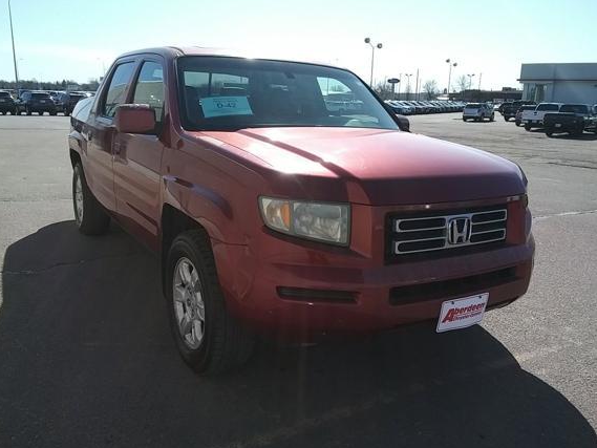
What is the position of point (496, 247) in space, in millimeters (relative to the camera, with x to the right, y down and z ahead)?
(1073, 125, 2995)

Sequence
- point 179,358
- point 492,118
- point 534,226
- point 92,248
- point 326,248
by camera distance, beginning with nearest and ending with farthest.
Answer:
point 326,248 → point 179,358 → point 92,248 → point 534,226 → point 492,118

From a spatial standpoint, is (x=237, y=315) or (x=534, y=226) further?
(x=534, y=226)

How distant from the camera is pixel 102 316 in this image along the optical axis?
160 inches

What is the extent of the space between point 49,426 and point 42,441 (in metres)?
0.12

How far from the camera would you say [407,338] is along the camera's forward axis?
3.80m

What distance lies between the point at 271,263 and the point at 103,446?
117 centimetres

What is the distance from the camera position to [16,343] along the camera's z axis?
3581mm

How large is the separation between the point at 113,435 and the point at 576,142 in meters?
28.7

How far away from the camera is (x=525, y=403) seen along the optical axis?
10.1 feet

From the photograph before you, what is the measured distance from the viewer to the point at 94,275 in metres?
4.93

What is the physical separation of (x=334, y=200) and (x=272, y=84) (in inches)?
68.9

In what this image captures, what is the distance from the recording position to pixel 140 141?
3920 mm

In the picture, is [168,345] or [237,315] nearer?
[237,315]

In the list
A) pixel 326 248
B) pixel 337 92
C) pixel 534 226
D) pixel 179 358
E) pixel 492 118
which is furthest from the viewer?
pixel 492 118

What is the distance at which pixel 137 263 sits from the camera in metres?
5.27

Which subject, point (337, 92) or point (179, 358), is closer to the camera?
point (179, 358)

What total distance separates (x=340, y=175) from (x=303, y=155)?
322mm

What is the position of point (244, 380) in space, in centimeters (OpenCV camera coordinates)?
(-31, 91, 321)

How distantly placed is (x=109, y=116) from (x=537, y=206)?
22.5 feet

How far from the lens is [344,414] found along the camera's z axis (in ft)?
9.50

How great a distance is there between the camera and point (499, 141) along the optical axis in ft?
84.8

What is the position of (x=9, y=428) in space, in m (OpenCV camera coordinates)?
(-1.41, 1.00, 2.68)
